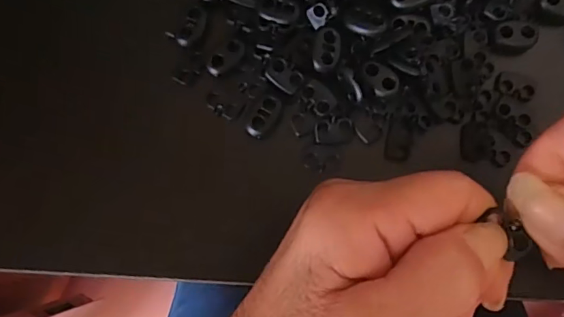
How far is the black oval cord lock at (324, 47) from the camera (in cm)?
22.3
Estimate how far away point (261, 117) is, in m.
0.220
